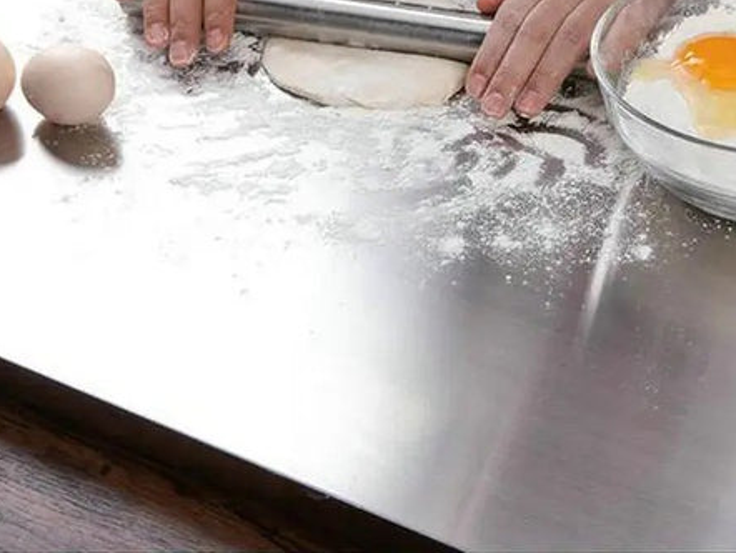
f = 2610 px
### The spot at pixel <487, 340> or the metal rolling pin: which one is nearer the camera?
spot at pixel <487, 340>

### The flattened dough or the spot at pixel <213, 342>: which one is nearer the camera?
spot at pixel <213, 342>

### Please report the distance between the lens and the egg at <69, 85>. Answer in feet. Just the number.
5.0

